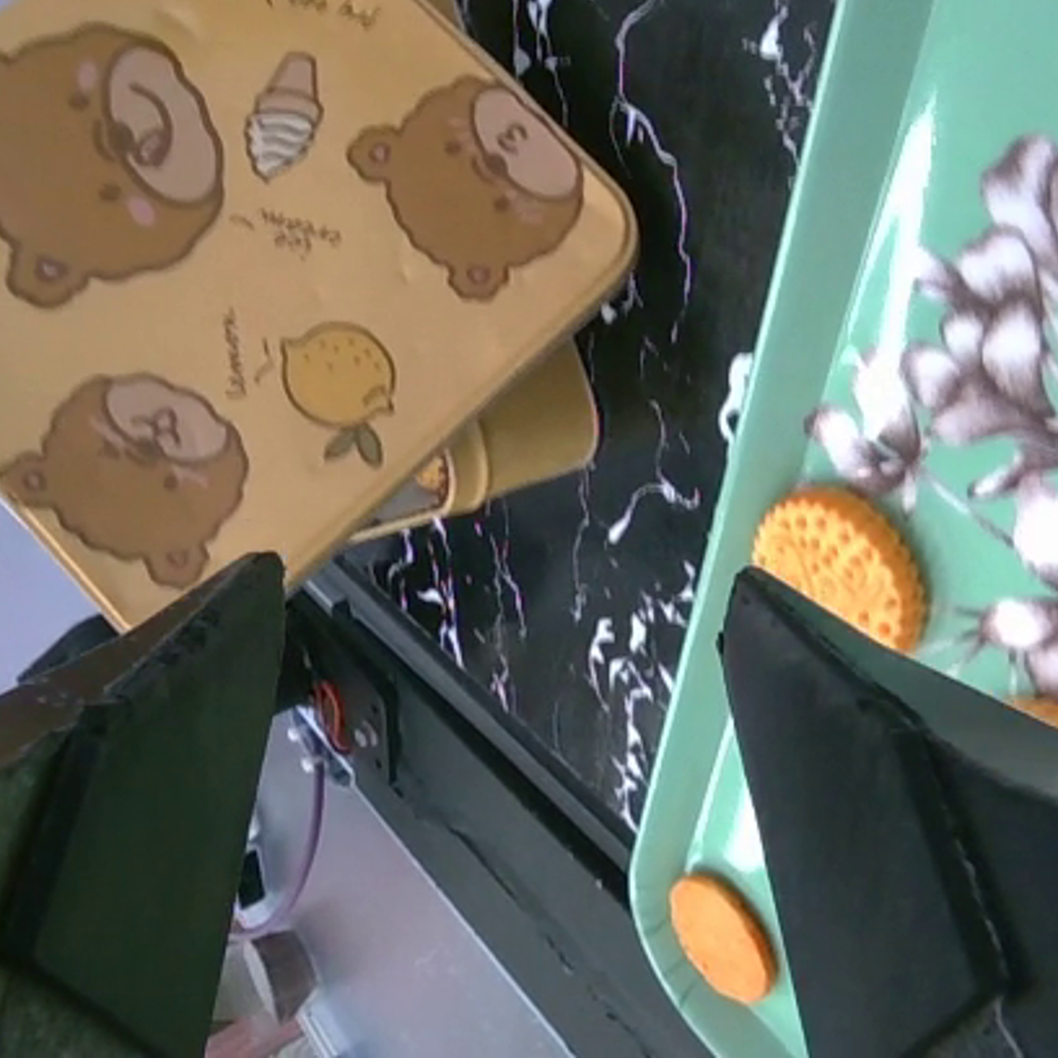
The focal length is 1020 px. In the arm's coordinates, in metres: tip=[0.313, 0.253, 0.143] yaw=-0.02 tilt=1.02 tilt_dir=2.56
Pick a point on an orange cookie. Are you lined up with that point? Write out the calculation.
Orange cookie: pixel (825, 540)
Spot straight below the gripper: (974, 400)
Offset right in the picture: about -0.025 m
Offset up in the picture: about -0.042 m
Picture right, in the arm's axes = (cos(yaw), sin(yaw)) = (cos(-0.02), sin(-0.02)) = (1.000, -0.020)
Picture up, in the arm's axes = (-sin(yaw), cos(yaw)) = (0.020, 1.000)
Move = offset right * picture right + offset up * picture up = -0.025 * (1.000, -0.020) + (-0.042) * (0.020, 1.000) = (-0.026, -0.042) m
Goal = tip + move = (0.313, 0.253) + (-0.026, -0.042) = (0.287, 0.211) m
Distance to move = sqrt((-0.026)^2 + (-0.042)^2) = 0.049 m
Lined up (within 0.02 m)? 0.049 >= 0.02, so no
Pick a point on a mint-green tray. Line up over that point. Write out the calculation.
Mint-green tray: pixel (1046, 320)
Spot straight below the gripper: (974, 400)
Offset right in the picture: about 0.013 m
Offset up in the picture: about 0.021 m
Picture right, in the arm's axes = (cos(yaw), sin(yaw)) = (cos(-0.02), sin(-0.02)) = (1.000, -0.020)
Picture up, in the arm's axes = (-sin(yaw), cos(yaw)) = (0.020, 1.000)
Move = offset right * picture right + offset up * picture up = 0.013 * (1.000, -0.020) + 0.021 * (0.020, 1.000) = (0.013, 0.021) m
Goal = tip + move = (0.313, 0.253) + (0.013, 0.021) = (0.326, 0.274) m
Distance to move = sqrt(0.013^2 + 0.021^2) = 0.025 m
Lined up before the move (within 0.02 m)? 0.025 >= 0.02, so no
